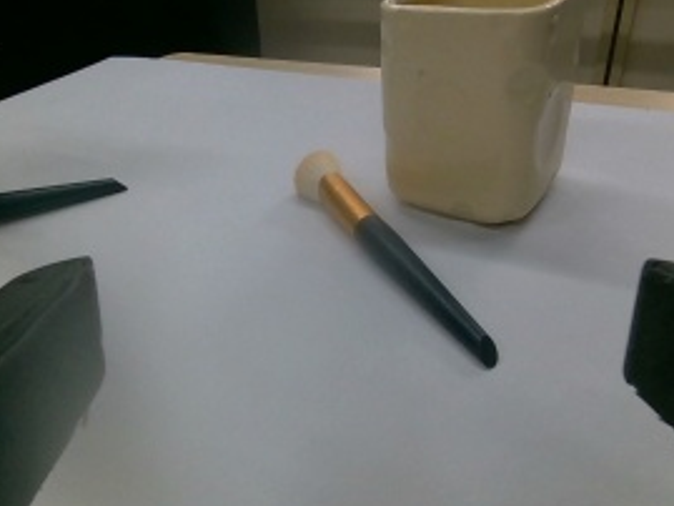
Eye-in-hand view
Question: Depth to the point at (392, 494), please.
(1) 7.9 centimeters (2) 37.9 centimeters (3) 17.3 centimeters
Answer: (3) 17.3 centimeters

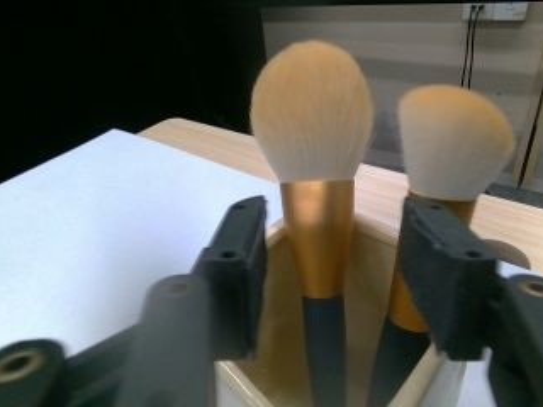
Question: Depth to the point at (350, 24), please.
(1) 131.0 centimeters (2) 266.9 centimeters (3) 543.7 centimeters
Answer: (1) 131.0 centimeters

